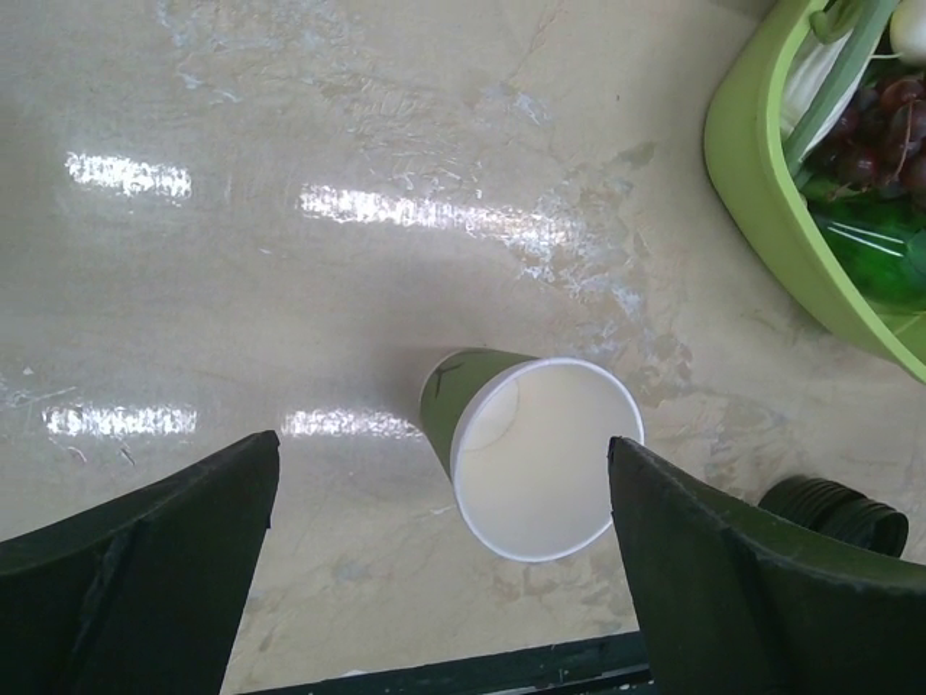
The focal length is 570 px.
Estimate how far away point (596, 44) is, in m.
0.327
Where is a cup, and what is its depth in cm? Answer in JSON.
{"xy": [518, 427], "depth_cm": 33.8}
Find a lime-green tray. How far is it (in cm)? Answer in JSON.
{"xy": [754, 184], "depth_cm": 31.3}
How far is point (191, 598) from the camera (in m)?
0.100
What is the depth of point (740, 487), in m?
0.423
